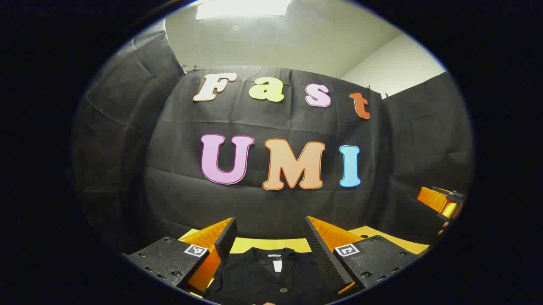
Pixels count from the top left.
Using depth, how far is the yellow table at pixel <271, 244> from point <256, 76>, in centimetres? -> 116.8 centimetres.
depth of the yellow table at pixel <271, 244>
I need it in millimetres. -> 523 millimetres.
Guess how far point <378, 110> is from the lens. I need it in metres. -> 0.733 metres.
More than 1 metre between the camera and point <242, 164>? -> No.
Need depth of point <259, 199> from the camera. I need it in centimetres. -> 64.2 centimetres.
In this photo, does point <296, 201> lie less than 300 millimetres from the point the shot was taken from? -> No.
